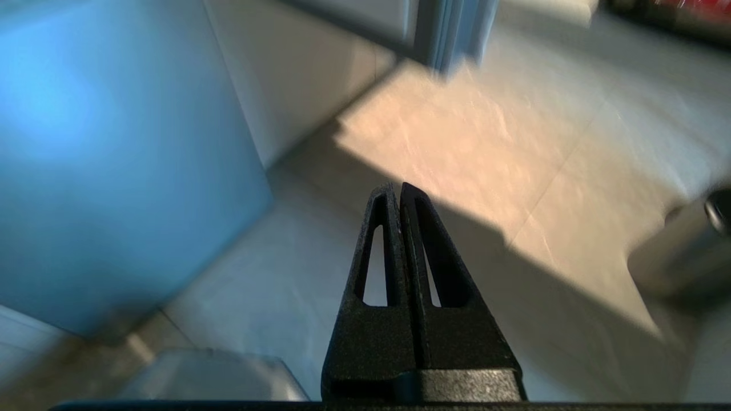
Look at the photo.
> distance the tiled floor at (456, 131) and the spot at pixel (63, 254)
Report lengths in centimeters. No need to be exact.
They're about 130 centimeters apart.
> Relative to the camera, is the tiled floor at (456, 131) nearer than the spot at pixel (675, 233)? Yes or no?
no
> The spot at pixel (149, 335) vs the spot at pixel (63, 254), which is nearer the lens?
Looks like the spot at pixel (63, 254).
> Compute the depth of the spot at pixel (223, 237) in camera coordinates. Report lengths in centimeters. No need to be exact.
Estimated at 116 centimeters.
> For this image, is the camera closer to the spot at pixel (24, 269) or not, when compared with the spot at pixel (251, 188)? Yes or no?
yes
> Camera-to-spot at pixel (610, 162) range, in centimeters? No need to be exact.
I'd estimate 140 centimeters.
